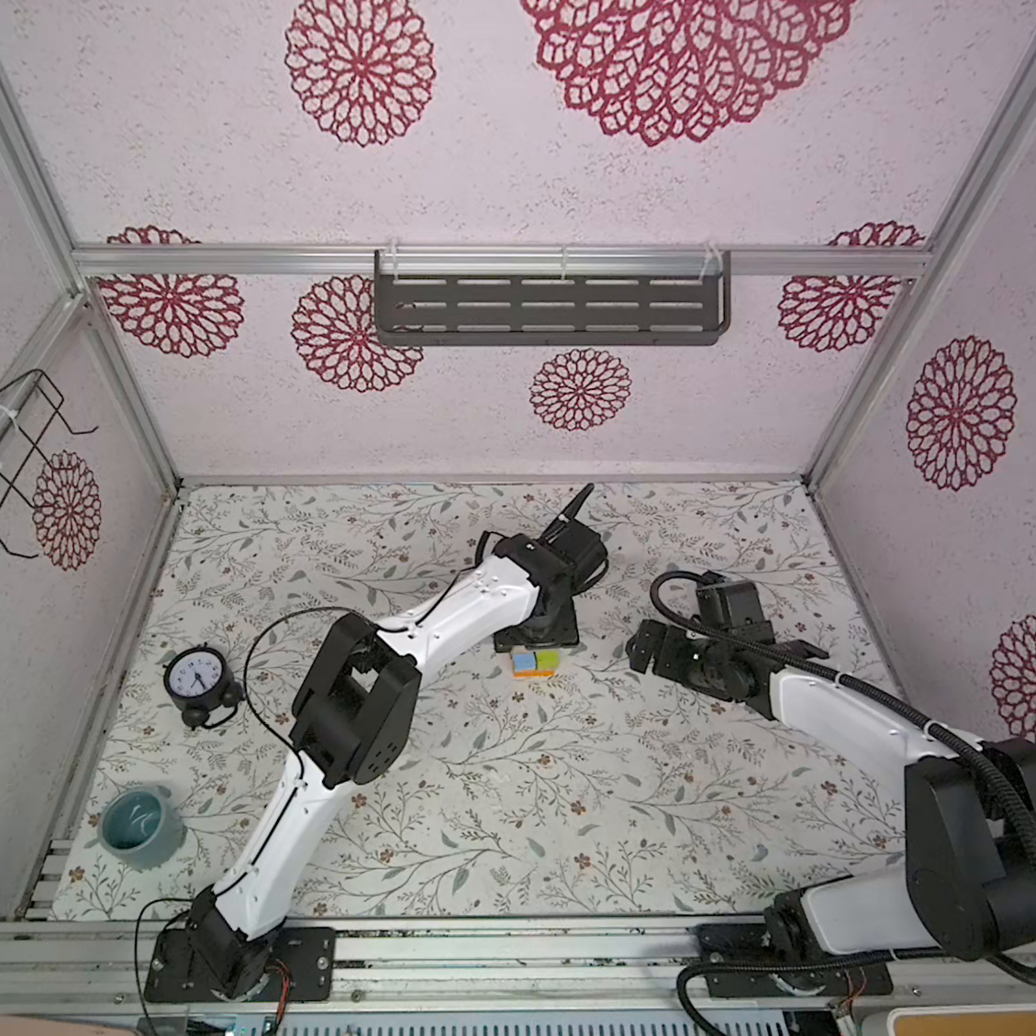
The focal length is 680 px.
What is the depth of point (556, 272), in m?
0.957
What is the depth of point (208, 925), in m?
0.654
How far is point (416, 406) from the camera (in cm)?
116.5
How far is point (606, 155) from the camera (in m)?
0.863
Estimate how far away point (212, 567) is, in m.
1.115
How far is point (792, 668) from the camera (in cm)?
63.3
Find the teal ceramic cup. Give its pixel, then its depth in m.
(137, 823), 0.841 m
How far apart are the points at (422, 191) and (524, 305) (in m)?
0.198
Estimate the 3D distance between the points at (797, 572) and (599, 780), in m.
0.502
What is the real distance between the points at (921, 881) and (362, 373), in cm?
95.4
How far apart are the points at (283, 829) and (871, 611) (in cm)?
98.6
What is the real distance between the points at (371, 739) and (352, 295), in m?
0.695
